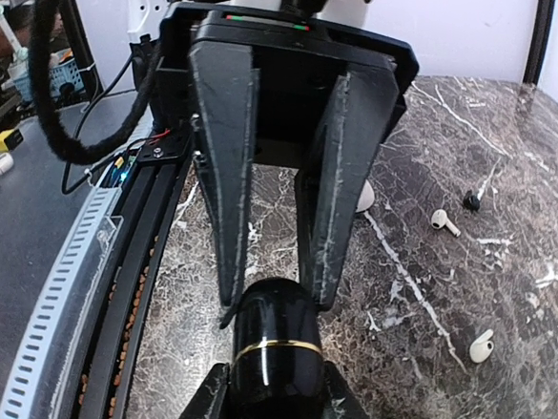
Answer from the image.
Which one is closer up, the spot at pixel column 433, row 357 or the spot at pixel column 145, row 286?
A. the spot at pixel column 145, row 286
B. the spot at pixel column 433, row 357
B.
camera to the spot at pixel column 488, row 338 distance pls
A. 200 mm
B. 106 mm
A.
Does the spot at pixel column 348, row 207 fall at a range of less than 200 mm from the camera?
A. No
B. Yes
B.
When you look at this picture and think about how far things are from the camera, which would you say is nearer, the spot at pixel column 178, row 249 or the spot at pixel column 428, row 399?
A. the spot at pixel column 428, row 399
B. the spot at pixel column 178, row 249
A.
Distance of the spot at pixel column 385, row 351 from camera < 100 mm?
A. No
B. Yes
A.
I want to know how far the spot at pixel column 433, row 357 is from the spot at pixel column 488, row 338.
A. 50 mm
B. 24 mm
A.
If I drew a straight line from the spot at pixel column 178, row 249 to the spot at pixel column 348, row 207, how long would it be?
A. 235 mm
B. 155 mm
A.
